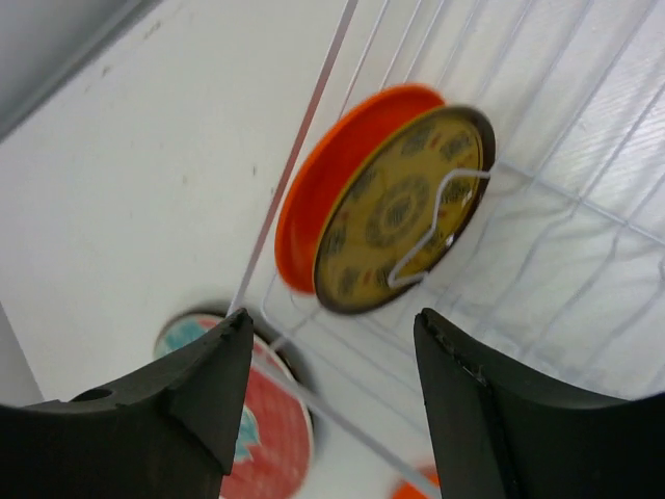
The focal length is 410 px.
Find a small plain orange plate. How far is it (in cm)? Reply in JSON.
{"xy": [347, 145], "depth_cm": 20.4}
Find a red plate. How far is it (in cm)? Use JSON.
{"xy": [273, 446], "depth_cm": 42.0}
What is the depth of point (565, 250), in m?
0.289
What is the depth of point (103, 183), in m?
0.477
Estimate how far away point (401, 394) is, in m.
0.372
